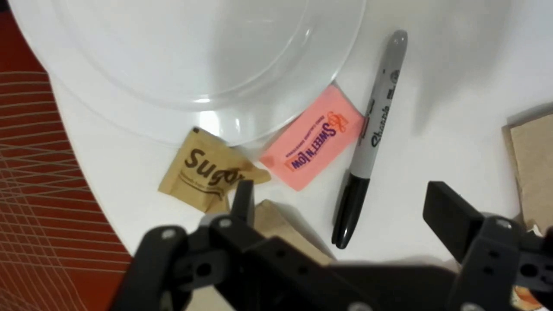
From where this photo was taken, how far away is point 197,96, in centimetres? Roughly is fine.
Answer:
17 cm
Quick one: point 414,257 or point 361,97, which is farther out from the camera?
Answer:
Point 414,257
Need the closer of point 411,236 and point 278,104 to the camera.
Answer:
Point 278,104
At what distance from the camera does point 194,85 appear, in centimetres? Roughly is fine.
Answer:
17 cm
